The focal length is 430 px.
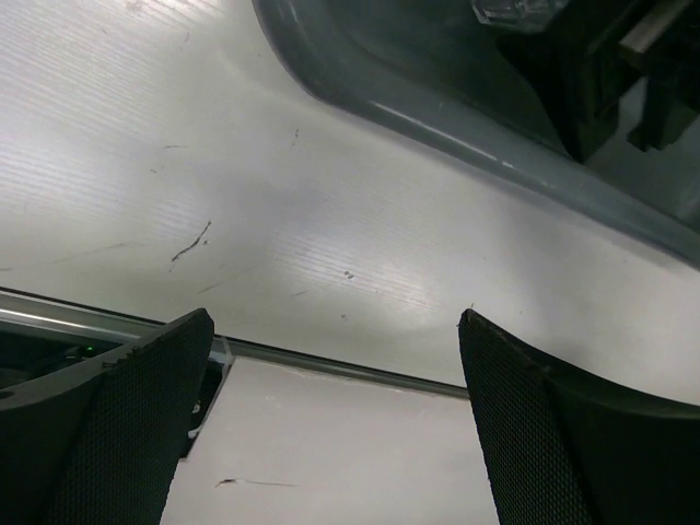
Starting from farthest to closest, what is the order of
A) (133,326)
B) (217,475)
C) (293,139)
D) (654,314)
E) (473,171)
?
1. (654,314)
2. (217,475)
3. (473,171)
4. (133,326)
5. (293,139)

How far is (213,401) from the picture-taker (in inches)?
14.47

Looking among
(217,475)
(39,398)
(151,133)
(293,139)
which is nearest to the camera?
(39,398)

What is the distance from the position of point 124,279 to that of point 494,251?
30.3 centimetres

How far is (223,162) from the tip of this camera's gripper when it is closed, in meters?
0.175

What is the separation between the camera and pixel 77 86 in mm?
239

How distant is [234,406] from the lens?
37.7 cm

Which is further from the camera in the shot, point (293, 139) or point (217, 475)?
point (217, 475)

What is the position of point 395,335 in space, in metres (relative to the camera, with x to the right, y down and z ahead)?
(0.042, 0.064, 0.400)

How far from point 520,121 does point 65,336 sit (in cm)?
37.2

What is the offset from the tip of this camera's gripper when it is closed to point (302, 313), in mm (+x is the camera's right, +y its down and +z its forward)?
(-33, 22, 208)

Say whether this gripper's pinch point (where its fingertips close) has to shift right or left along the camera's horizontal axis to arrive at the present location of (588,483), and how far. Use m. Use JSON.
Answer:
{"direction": "right", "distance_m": 0.043}

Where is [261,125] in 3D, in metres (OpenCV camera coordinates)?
(-0.057, -0.092, 0.278)

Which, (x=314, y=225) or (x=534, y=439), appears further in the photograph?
(x=314, y=225)

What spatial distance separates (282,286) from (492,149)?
209 millimetres

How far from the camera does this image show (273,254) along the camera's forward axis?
12.77 inches

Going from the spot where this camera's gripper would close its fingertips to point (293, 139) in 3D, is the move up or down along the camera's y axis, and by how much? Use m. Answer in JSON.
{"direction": "up", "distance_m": 0.102}

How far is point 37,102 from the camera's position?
9.33 inches

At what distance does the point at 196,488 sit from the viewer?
16.23 inches

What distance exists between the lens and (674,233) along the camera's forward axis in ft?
0.767

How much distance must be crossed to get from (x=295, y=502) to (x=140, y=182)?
37.5 cm

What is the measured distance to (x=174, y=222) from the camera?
29.1cm

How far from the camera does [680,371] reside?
594 millimetres

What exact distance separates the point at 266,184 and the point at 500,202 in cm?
19.8

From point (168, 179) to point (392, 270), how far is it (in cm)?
18.6

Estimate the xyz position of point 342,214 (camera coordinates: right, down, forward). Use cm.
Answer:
(-0.5, -3.9, 32.6)
